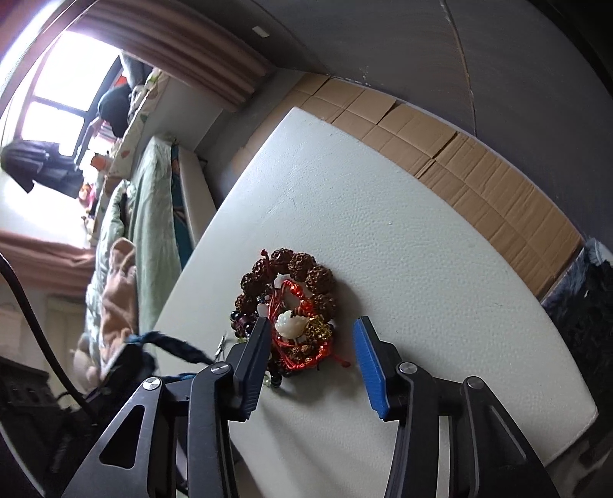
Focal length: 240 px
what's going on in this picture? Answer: a black gripper is open around a small pile of beaded bracelets on a white surface, with a bed and a bright window in the background.
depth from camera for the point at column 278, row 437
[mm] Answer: 155
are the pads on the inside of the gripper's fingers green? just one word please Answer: blue
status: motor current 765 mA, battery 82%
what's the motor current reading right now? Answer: 765 mA
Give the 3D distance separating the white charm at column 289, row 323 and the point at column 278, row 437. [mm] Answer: 107
